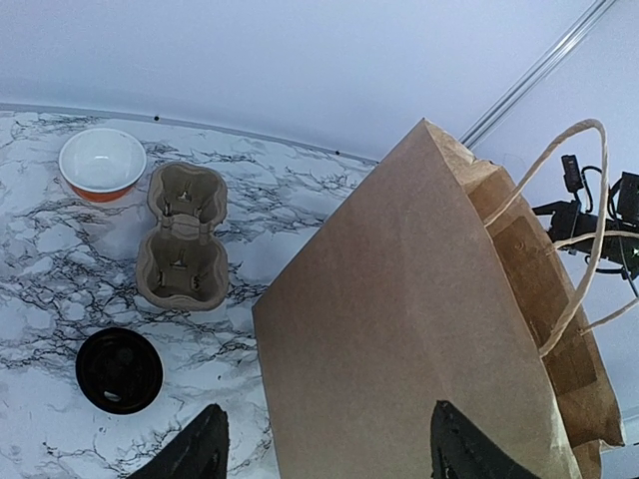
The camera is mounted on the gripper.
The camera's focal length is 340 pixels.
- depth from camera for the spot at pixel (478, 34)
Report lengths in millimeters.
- 568 mm
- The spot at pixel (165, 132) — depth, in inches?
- 19.8 in
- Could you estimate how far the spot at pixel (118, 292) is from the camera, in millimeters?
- 332 mm
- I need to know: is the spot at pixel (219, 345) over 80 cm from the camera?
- no
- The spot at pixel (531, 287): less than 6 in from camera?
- no
